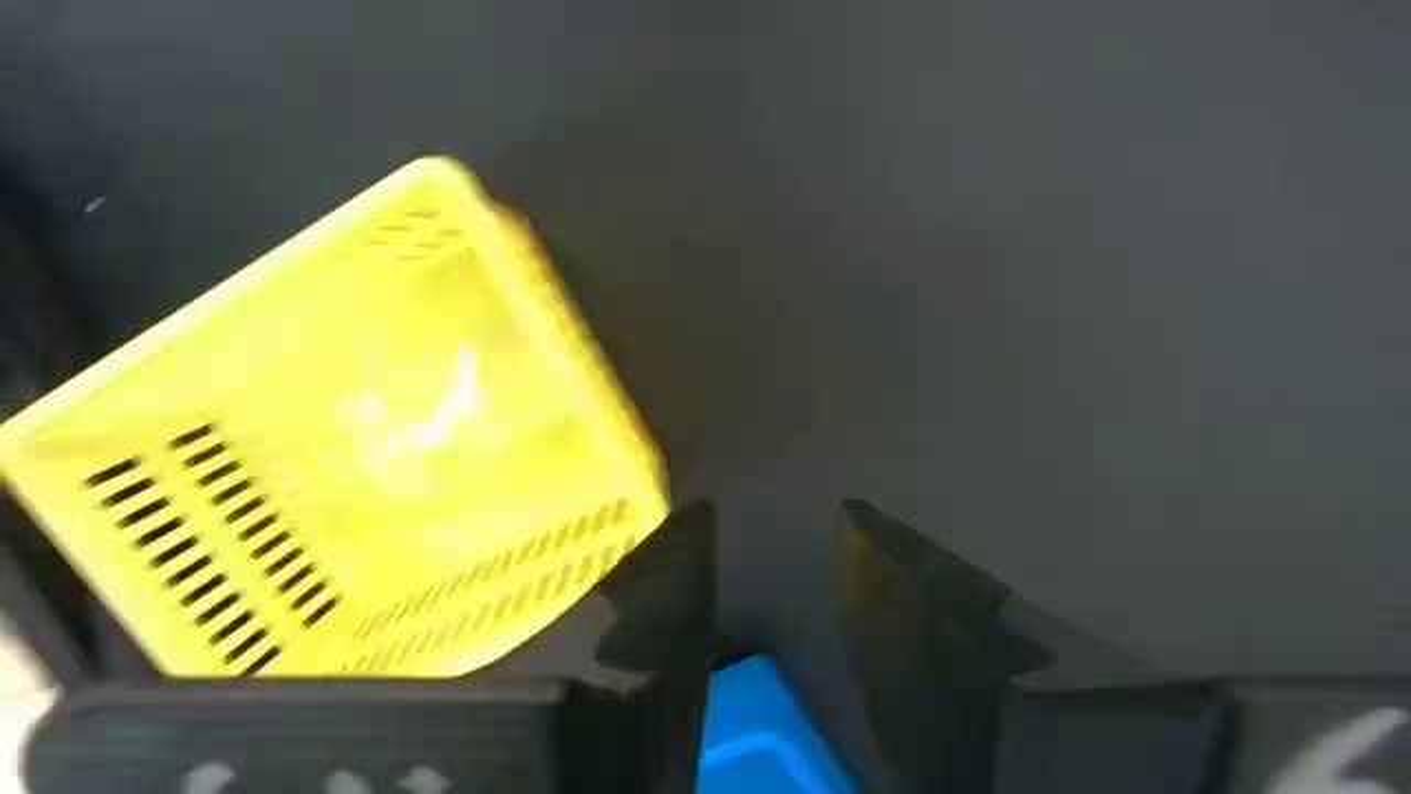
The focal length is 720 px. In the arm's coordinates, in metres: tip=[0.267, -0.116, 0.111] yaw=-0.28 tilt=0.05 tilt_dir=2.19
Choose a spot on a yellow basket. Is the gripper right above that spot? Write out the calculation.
Yellow basket: at (340, 481)
Spot straight below the gripper: (760, 341)
Error right in the image ~ -0.151 m
Error up in the image ~ -0.054 m
Image right, in the arm's axes = (cos(yaw), sin(yaw)) = (cos(-0.28), sin(-0.28)) = (0.961, -0.276)
Image up, in the arm's axes = (-sin(yaw), cos(yaw)) = (0.276, 0.961)
Move = error right * image right + error up * image up = -0.151 * (0.961, -0.276) + (-0.054) * (0.276, 0.961) = (-0.160, -0.010) m
Target = tip + move = (0.267, -0.116) + (-0.160, -0.010) = (0.107, -0.126) m
Length of the move = sqrt((-0.160)**2 + (-0.010)**2) = 0.160 m
Lined up (within 0.02 m)? 0.160 >= 0.02, so no
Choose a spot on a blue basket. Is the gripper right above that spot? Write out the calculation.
Blue basket: at (757, 726)
Spot straight below the gripper: (760, 341)
Error right in the image ~ 0.001 m
Error up in the image ~ -0.111 m
Image right, in the arm's axes = (cos(yaw), sin(yaw)) = (cos(-0.28), sin(-0.28)) = (0.961, -0.276)
Image up, in the arm's axes = (-sin(yaw), cos(yaw)) = (0.276, 0.961)
Move = error right * image right + error up * image up = 0.001 * (0.961, -0.276) + (-0.111) * (0.276, 0.961) = (-0.030, -0.107) m
Target = tip + move = (0.267, -0.116) + (-0.030, -0.107) = (0.237, -0.223) m
Length of the move = sqrt((-0.030)**2 + (-0.107)**2) = 0.111 m
Lined up (within 0.02 m)? 0.111 >= 0.02, so no
